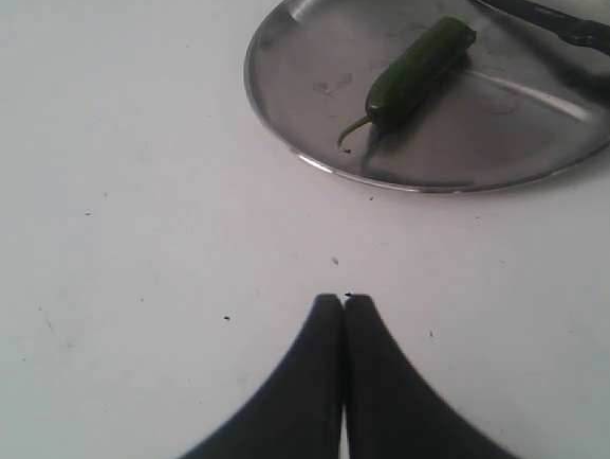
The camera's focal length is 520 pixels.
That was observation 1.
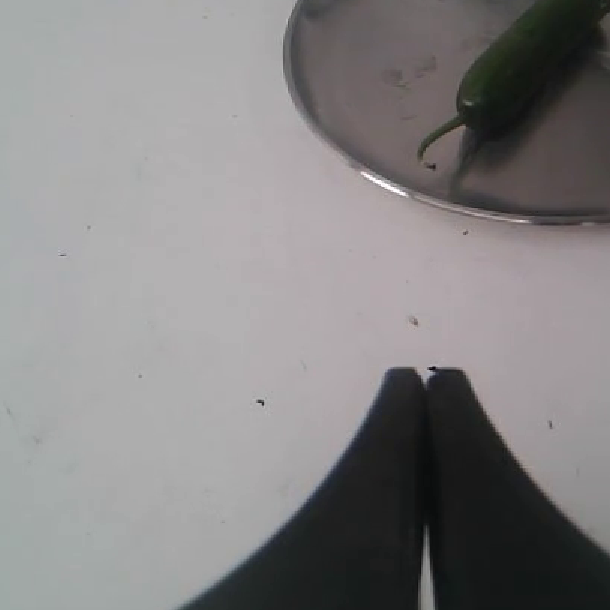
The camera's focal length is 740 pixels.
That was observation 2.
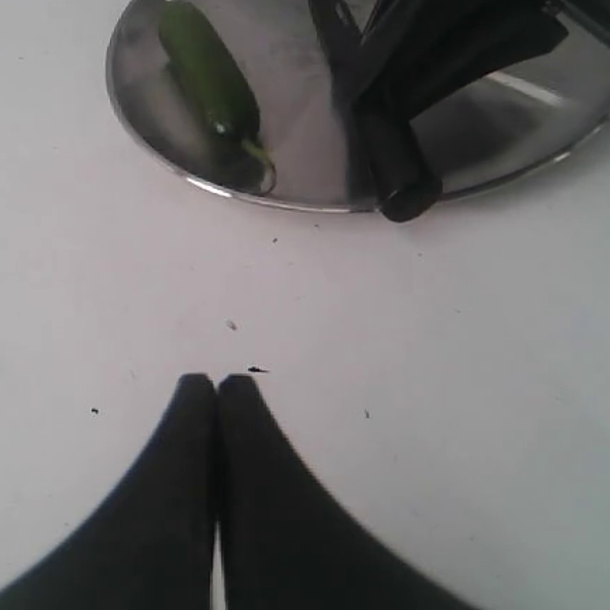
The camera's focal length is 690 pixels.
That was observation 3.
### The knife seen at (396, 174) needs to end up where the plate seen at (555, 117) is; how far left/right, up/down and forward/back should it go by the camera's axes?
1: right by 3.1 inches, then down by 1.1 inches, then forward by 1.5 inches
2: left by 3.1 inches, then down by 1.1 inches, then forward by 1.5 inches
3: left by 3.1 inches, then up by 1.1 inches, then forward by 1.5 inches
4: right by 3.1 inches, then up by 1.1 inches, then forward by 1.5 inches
4

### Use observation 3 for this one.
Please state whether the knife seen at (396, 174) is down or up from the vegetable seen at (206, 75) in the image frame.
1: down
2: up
1

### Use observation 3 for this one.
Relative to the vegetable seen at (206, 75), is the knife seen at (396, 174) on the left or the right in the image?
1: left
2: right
2

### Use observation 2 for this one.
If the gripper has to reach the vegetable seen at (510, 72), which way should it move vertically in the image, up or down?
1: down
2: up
2

